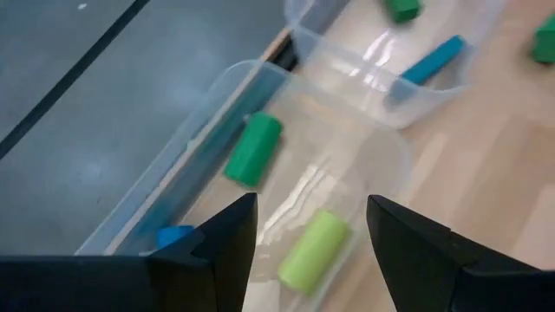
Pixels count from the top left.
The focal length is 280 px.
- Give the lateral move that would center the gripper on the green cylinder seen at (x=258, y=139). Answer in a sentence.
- The sideways correction needed to align the end effector with the green cylinder seen at (x=258, y=139) is 2.8 cm to the left.
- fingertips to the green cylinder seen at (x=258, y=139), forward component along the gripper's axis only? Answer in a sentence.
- The gripper's remaining advance to be level with the green cylinder seen at (x=258, y=139) is 13.1 cm.
